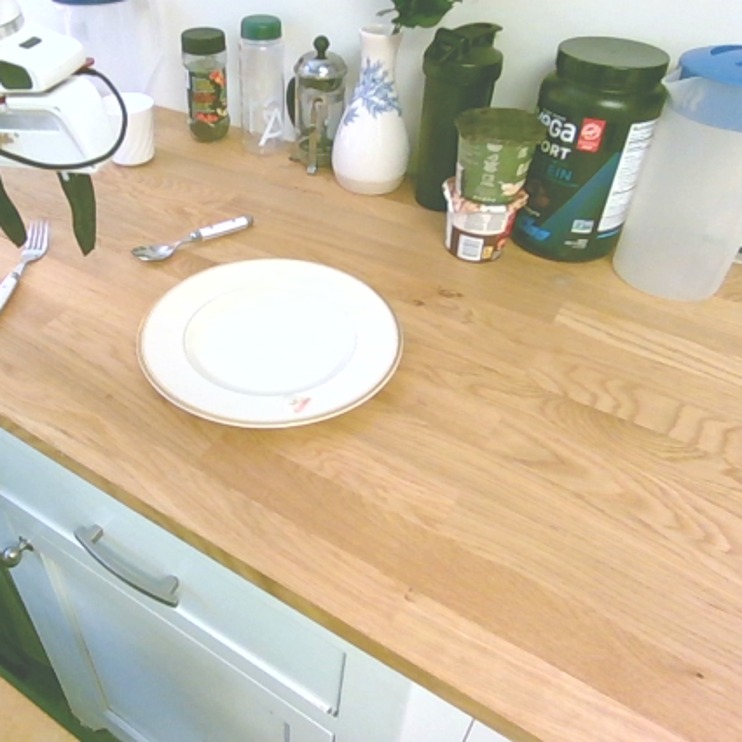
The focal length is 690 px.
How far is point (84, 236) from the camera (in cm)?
66.9
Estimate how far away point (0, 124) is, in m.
0.61
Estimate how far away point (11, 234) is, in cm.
70.6
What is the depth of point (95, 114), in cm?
58.6
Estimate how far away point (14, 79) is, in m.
0.55
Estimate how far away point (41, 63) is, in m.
0.54
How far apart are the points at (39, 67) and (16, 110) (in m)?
0.07
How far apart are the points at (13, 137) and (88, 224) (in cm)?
10.4
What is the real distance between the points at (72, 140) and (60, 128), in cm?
1.4
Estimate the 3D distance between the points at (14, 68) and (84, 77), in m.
0.06
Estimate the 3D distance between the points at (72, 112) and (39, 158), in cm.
7.1
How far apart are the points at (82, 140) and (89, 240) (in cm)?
12.5
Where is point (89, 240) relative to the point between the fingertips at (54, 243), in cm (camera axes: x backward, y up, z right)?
2.6, 0.0, 4.3
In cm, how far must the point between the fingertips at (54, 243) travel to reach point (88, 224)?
5.9
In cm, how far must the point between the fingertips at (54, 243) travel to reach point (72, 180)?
10.1
